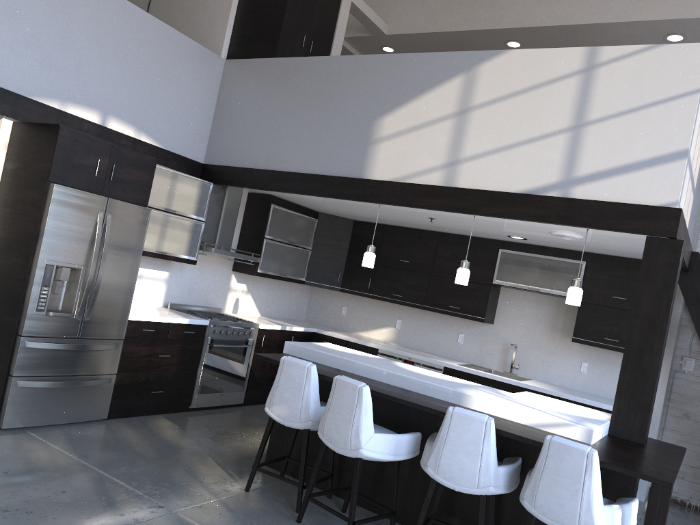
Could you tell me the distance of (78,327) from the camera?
4556 mm

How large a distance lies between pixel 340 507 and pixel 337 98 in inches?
135

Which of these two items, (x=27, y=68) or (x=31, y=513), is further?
(x=27, y=68)

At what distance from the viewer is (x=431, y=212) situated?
555cm

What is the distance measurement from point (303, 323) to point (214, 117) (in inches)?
108

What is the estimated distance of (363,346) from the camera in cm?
688

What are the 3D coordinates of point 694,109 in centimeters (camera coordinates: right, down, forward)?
(223, -106, 393)

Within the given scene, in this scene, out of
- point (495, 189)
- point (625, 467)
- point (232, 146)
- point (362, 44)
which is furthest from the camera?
point (362, 44)

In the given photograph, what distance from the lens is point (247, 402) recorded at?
21.1 ft

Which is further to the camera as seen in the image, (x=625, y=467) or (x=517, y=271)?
(x=517, y=271)

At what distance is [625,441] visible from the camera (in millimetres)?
3823

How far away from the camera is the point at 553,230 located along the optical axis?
5163 millimetres

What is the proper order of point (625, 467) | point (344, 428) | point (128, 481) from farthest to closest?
point (128, 481)
point (344, 428)
point (625, 467)

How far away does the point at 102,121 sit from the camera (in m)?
5.19

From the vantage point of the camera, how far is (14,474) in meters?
3.57

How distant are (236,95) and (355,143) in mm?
1591

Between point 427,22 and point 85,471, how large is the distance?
6.02 metres

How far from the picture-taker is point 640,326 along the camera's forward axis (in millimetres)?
3928

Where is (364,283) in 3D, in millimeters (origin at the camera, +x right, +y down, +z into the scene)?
(170, 140, 7372)

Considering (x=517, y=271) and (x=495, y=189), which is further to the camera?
(x=517, y=271)

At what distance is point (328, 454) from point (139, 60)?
3781 millimetres

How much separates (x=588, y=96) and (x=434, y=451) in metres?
2.71

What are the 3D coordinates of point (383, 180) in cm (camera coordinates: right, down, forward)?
(28, -76, 504)
